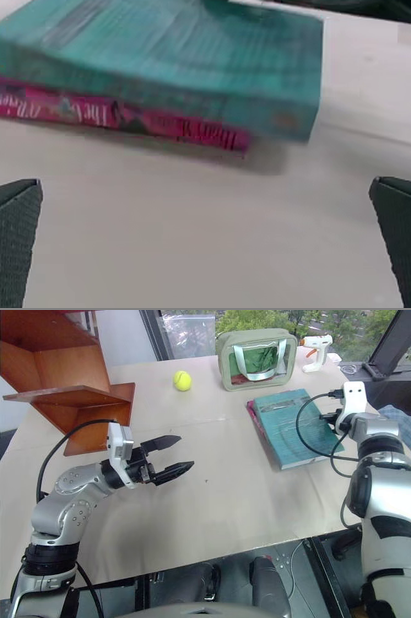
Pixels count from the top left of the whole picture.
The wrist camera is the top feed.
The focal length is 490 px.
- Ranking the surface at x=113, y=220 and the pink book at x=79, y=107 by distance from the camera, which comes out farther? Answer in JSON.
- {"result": "pink book at x=79, y=107"}
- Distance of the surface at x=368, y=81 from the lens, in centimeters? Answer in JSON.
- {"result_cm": 48.4}
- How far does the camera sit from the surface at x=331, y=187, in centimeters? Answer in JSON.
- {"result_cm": 33.0}
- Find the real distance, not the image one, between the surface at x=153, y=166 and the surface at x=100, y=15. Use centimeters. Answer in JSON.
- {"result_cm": 15.5}
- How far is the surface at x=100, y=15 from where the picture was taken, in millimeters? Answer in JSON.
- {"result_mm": 399}
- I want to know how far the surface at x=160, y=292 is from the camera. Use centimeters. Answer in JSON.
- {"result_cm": 23.5}
